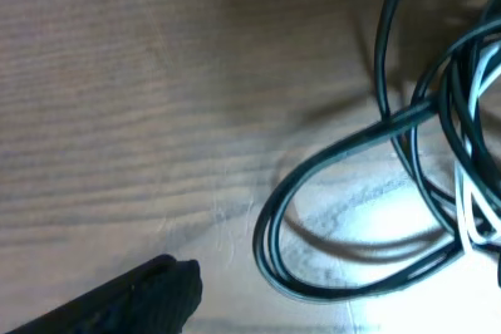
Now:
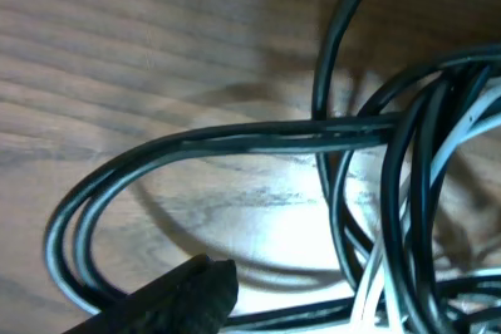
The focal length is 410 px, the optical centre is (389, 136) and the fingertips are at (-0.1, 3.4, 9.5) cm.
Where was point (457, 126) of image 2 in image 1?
[473, 85]
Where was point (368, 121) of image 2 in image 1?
[418, 104]
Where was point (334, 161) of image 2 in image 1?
[406, 142]
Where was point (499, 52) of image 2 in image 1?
[479, 29]
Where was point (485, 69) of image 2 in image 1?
[475, 44]
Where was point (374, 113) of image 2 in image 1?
[420, 100]
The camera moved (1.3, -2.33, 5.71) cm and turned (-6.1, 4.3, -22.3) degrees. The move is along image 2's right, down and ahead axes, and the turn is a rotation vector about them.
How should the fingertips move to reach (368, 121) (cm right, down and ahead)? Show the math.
Match in image 1: (418, 104)
Lens distortion: small
With the camera's turn undone = (418, 104) rotated by (6.1, -4.3, 22.3) degrees = (407, 68)
Parallax in y = 68 - 121 = -53 px
Pixels from centre = 68 - 136 = -68 px
Depth = (focal length · move down - pixels from centre · move ahead) / parallax = (410 · (-2.33) - (-68) · 5.71) / (-53) = (-955.3 - (-388.28)) / (-53) = -567.02 / (-53) = 10.7 cm
Right of the camera = (x - centre x) · depth / focal length = (368 - 389) · 10.7 / 410 = -0.5 cm
Down from the camera = (y - centre y) · depth / focal length = (121 - 136) · 10.7 / 410 = -0.4 cm
Offset = (right, down, depth) - fingertips = (-0.5, -0.4, 10.7) - (-0.1, 3.4, 9.5) = (-0.4, -3.8, 1.2) cm
Is that point where the fingertips would close? no
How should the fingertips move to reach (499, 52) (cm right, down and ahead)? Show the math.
Match in image 1: (479, 29)
Lens distortion: small
With the camera's turn undone = (479, 29) rotated by (6.1, -4.3, 22.3) degrees = (493, 22)
Parallax in y = 22 - 52 = -30 px
Pixels from centre = 22 - 136 = -114 px
Depth = (focal length · move down - pixels from centre · move ahead) / parallax = (410 · (-2.33) - (-114) · 5.71) / (-30) = (-955.3 - (-650.94)) / (-30) = -304.36 / (-30) = 10.1 cm
Right of the camera = (x - centre x) · depth / focal length = (499 - 389) · 10.1 / 410 = 2.7 cm
Down from the camera = (y - centre y) · depth / focal length = (52 - 136) · 10.1 / 410 = -2.1 cm
Offset = (right, down, depth) - fingertips = (2.7, -2.1, 10.1) - (-0.1, 3.4, 9.5) = (2.8, -5.5, 0.6) cm
Is that point where the fingertips would close? no
